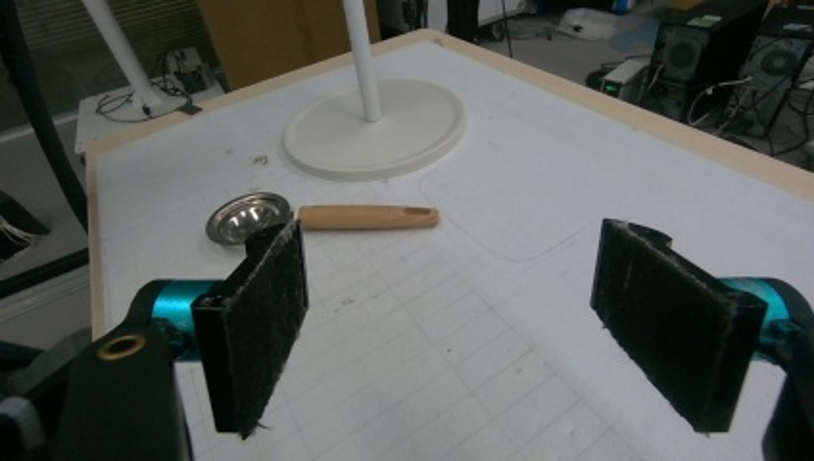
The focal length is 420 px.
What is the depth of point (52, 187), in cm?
178.8
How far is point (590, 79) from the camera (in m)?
1.85
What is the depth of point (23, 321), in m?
1.21
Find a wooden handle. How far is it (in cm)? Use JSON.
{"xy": [323, 216], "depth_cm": 35.2}
